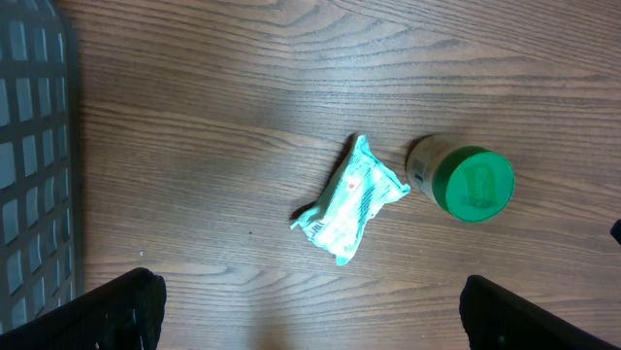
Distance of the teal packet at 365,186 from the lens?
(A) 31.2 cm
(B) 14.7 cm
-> (A) 31.2 cm
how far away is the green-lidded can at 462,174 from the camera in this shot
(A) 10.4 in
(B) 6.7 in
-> (A) 10.4 in
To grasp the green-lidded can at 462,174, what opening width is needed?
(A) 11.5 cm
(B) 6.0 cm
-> (B) 6.0 cm
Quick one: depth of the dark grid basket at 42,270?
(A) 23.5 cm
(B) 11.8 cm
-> (A) 23.5 cm
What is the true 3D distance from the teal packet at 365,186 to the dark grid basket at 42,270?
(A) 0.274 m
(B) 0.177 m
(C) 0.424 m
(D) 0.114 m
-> (A) 0.274 m
